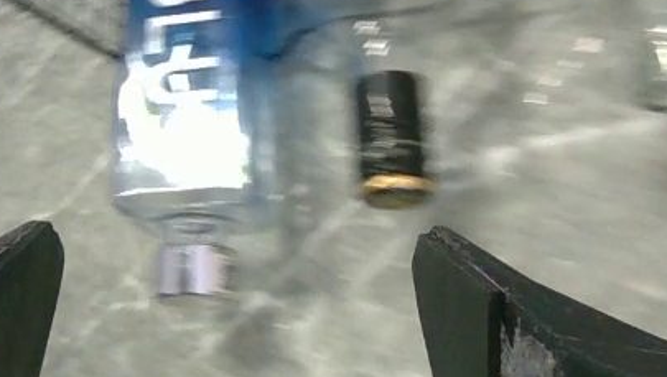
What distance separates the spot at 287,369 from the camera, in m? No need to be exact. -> Approximately 0.33 m.
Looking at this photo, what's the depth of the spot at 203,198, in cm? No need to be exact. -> Approximately 29 cm.
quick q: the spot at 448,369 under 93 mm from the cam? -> Nope.
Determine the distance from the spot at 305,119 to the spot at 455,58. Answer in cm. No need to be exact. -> Approximately 8 cm.
